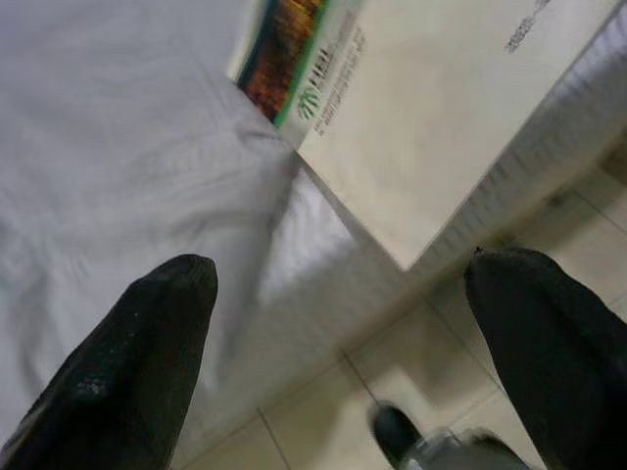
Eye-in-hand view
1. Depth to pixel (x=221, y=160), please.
approx. 31.9 centimetres
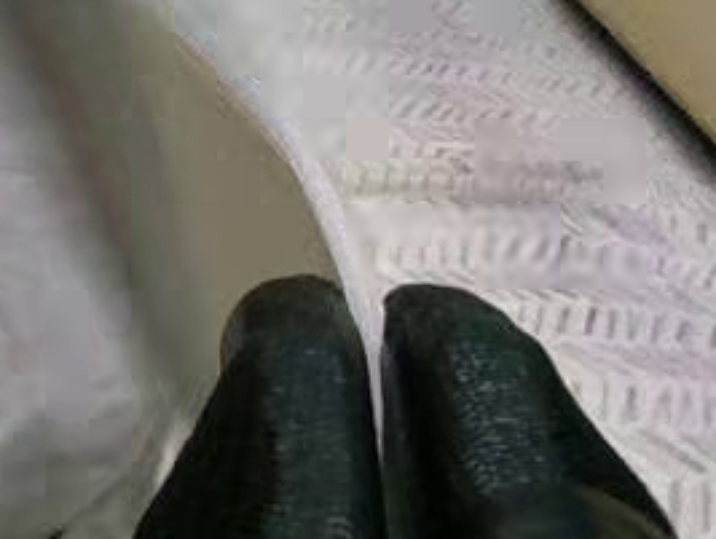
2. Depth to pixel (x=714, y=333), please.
approx. 63.9 centimetres
